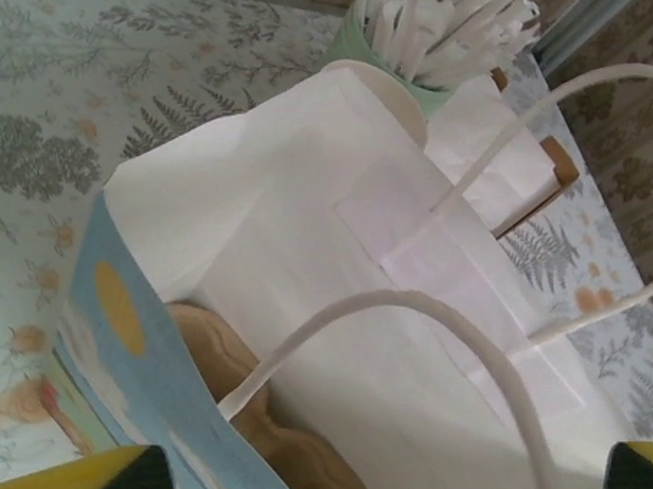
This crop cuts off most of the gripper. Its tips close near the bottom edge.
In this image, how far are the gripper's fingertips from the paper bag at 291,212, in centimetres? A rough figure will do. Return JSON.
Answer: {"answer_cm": 19}
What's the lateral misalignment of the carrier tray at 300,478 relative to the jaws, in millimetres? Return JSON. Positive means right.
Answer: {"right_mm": -55}
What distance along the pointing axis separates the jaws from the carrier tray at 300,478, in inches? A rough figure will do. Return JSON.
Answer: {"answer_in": 8}
